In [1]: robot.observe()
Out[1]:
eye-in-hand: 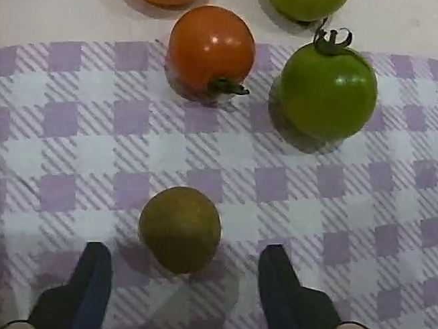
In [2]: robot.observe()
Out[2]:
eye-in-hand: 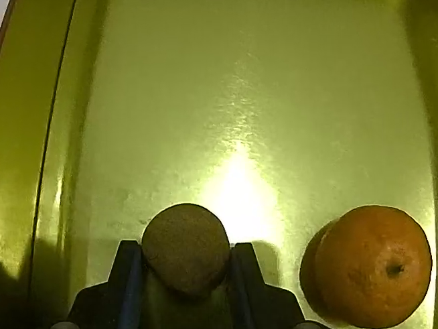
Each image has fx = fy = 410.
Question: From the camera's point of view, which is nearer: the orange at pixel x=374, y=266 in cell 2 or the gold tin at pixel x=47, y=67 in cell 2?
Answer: orange

